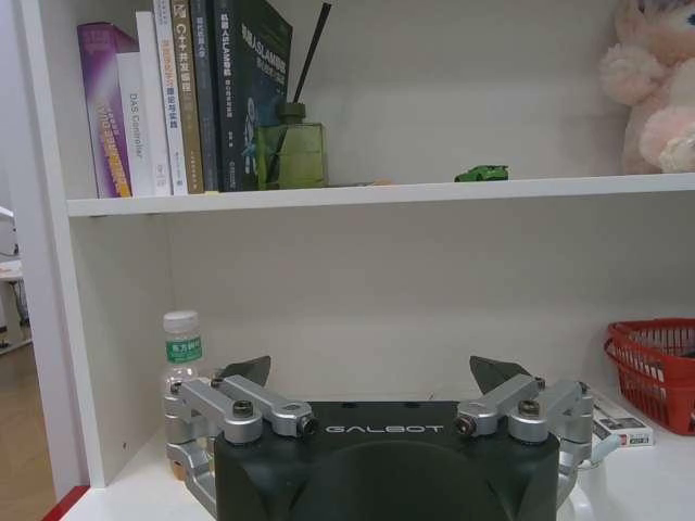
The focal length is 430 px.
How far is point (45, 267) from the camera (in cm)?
72.9
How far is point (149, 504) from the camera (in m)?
0.48
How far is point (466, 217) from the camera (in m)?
0.70
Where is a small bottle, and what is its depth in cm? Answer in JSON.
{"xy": [181, 326], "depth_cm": 51.2}
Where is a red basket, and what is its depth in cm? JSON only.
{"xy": [647, 350], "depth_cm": 58.7}
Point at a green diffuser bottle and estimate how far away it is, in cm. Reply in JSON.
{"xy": [290, 152], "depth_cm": 56.8}
